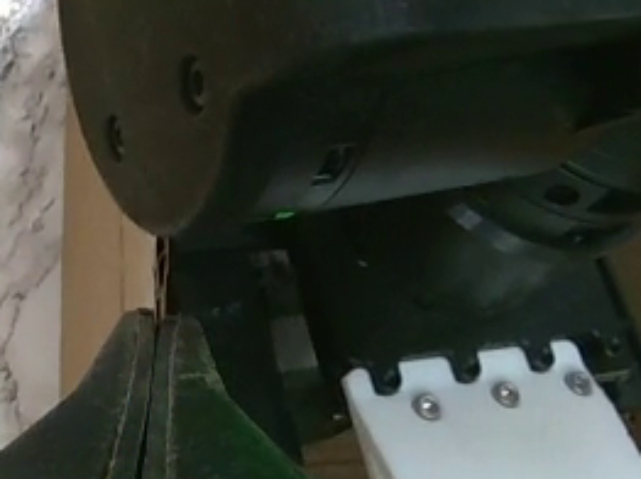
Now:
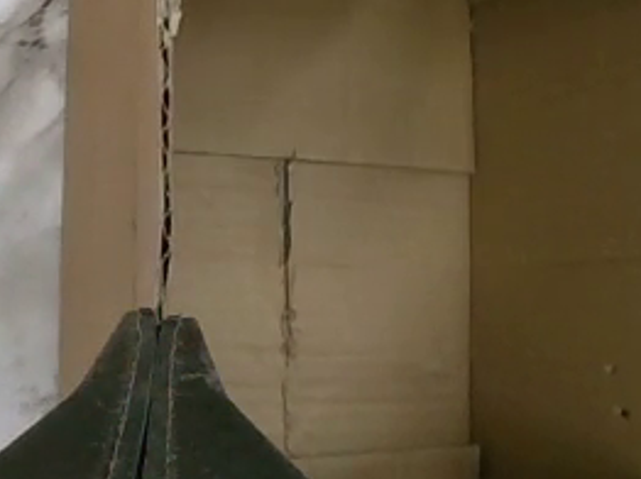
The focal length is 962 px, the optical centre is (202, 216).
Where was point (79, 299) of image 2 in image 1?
out of view
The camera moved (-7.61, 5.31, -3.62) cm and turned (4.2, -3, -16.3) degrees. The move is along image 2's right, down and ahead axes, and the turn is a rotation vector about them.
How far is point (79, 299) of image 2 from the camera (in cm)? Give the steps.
Same point in image 1: out of view, so can't triangulate
Depth by eye ≈ 28.2 cm
